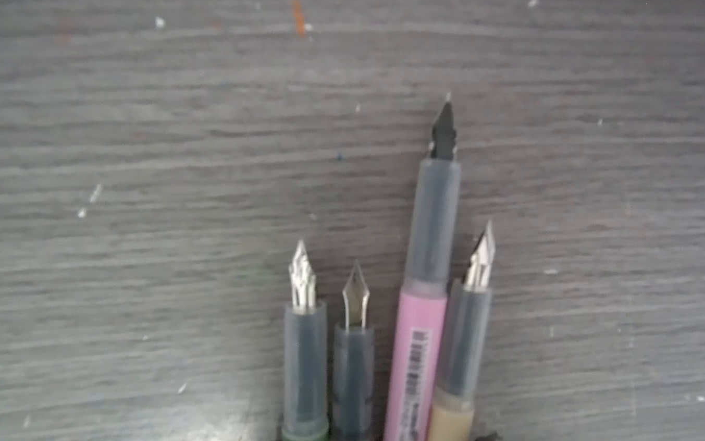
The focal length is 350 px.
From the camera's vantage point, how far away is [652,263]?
0.09 m

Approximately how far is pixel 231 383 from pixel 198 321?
1.8 cm

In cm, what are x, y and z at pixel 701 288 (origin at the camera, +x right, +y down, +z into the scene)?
(10.3, 1.9, 9.3)

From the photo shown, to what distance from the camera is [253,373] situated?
0.305 feet

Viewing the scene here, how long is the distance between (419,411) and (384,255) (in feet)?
0.12

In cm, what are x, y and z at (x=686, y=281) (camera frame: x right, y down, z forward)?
(9.8, 1.7, 9.2)

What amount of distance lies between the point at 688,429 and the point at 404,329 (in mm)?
101

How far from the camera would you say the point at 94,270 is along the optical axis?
0.301ft

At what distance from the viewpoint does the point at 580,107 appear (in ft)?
0.30

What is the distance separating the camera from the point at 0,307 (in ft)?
0.30

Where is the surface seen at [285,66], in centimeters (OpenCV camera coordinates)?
(-1.5, -3.4, 9.0)

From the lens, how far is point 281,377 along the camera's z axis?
93mm

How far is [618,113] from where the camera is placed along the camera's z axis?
0.296 ft

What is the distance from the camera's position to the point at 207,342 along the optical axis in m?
0.09

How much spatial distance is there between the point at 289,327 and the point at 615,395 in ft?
0.32

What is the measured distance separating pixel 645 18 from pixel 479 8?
44 millimetres

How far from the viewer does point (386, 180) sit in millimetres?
91
